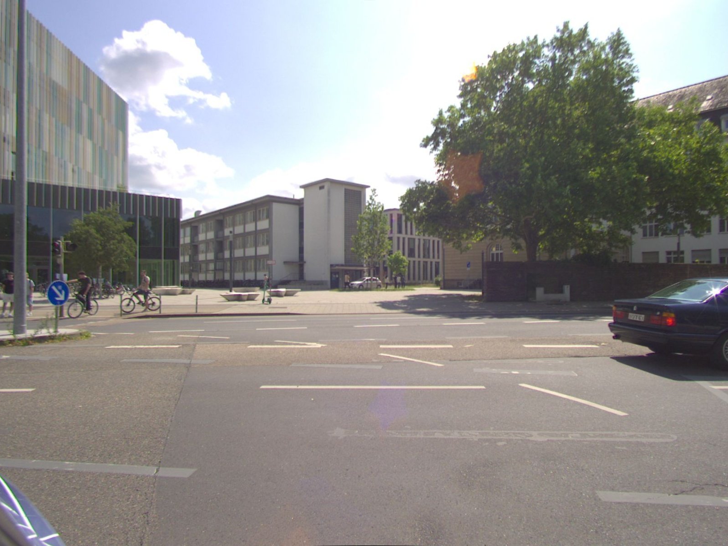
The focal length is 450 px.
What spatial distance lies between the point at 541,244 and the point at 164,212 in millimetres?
39451

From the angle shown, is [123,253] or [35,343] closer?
[35,343]

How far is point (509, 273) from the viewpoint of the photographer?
26.5 meters

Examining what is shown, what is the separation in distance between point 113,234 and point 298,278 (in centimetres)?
3117

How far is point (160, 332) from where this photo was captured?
13.0 meters

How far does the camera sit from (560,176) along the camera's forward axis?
910 inches

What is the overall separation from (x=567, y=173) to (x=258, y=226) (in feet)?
144

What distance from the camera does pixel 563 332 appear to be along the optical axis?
11.4 m

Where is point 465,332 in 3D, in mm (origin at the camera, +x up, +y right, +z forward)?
(-1551, 2702, 12069)

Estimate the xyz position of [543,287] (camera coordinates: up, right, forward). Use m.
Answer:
(-0.81, 10.50, 26.29)

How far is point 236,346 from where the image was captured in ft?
30.8

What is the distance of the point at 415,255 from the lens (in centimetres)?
7966

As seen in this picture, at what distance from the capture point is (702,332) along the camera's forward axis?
21.8 ft

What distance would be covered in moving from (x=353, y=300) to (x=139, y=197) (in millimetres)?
32064

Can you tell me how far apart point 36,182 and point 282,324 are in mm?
46431

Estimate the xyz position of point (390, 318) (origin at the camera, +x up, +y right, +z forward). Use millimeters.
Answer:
(-1818, 1078, 18595)

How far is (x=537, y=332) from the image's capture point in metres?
11.5

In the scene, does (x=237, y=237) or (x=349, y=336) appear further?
(x=237, y=237)

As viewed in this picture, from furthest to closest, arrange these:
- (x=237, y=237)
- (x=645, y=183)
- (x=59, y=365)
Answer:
(x=237, y=237) → (x=645, y=183) → (x=59, y=365)

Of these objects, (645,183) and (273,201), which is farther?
(273,201)

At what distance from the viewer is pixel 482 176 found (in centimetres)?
2428

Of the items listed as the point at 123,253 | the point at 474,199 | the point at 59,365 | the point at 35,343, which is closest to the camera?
the point at 59,365

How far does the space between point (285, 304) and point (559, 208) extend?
50.3 ft
